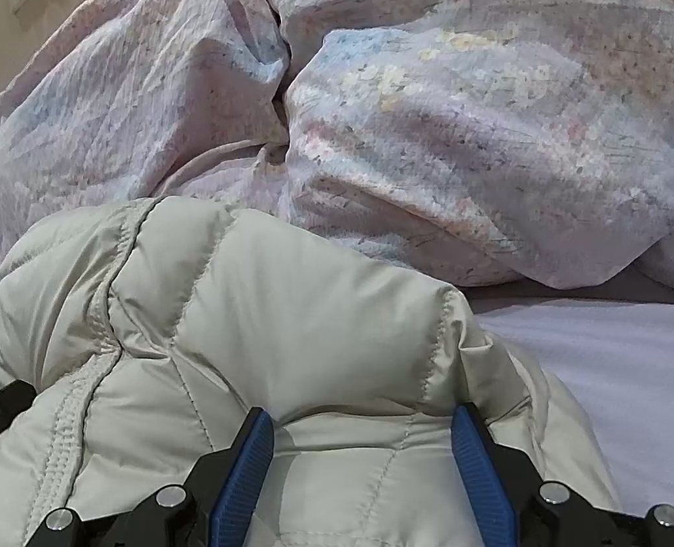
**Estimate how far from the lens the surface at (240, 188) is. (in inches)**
10.1 inches

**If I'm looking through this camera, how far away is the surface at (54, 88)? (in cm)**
27.5 centimetres

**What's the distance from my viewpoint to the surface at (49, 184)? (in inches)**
11.2 inches

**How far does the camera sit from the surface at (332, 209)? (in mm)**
216 millimetres

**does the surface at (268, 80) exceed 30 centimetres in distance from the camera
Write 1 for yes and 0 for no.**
0

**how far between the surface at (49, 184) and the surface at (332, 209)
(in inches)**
10.5 inches

